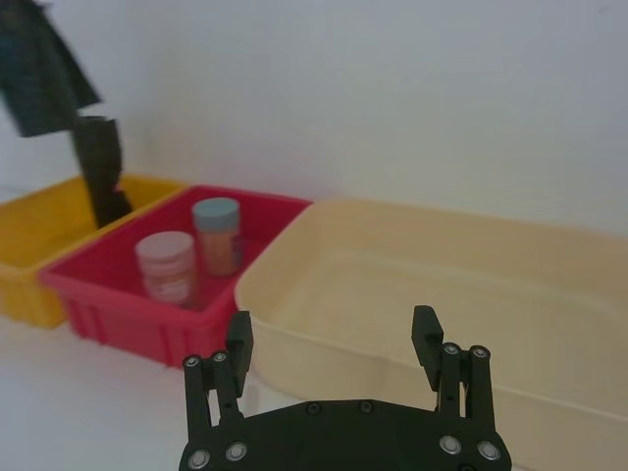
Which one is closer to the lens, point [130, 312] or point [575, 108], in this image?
Point [130, 312].
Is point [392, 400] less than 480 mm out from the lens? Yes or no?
Yes.
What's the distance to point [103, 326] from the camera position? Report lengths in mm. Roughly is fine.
336 mm.
